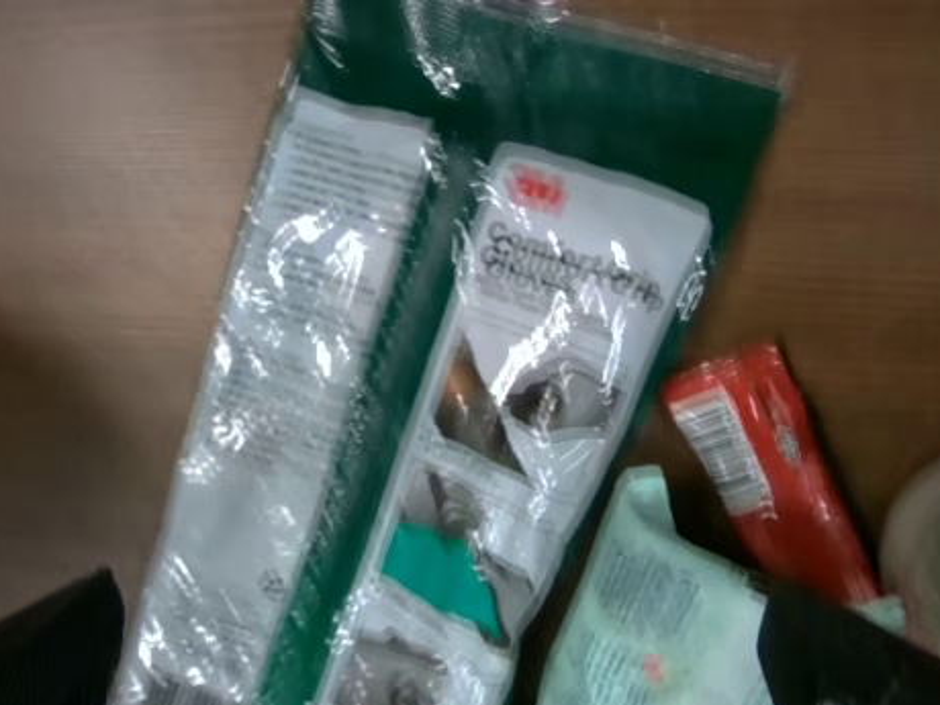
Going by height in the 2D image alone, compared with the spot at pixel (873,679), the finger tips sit higher.
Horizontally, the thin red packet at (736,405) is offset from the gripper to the right.
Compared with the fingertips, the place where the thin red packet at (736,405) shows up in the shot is higher.
